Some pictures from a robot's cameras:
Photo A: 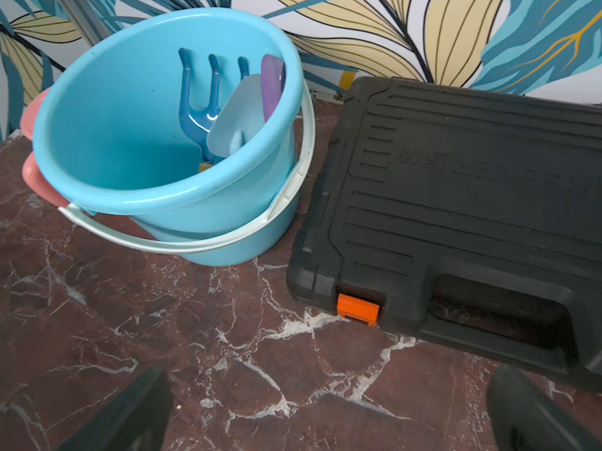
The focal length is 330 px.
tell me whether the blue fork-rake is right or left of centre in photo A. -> Left.
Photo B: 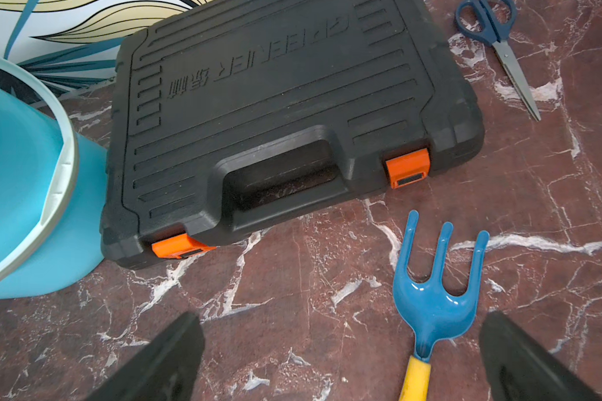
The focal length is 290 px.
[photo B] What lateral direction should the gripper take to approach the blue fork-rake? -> Right.
